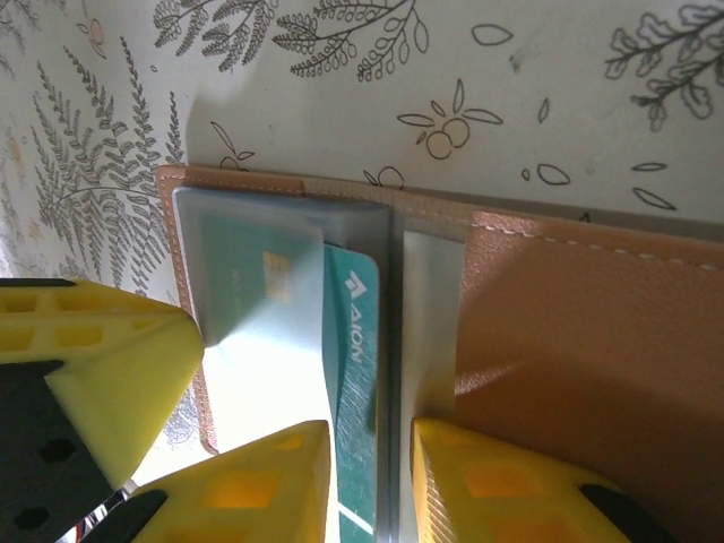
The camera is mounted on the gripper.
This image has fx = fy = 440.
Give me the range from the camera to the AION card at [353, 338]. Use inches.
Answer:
It's roughly 3 in from the lens.
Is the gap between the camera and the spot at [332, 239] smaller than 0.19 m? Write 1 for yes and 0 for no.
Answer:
1
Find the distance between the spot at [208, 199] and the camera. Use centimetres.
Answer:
It's roughly 11 cm from the lens.
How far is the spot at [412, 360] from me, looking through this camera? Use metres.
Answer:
Depth: 0.09 m.
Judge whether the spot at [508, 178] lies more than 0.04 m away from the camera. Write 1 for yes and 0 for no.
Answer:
1
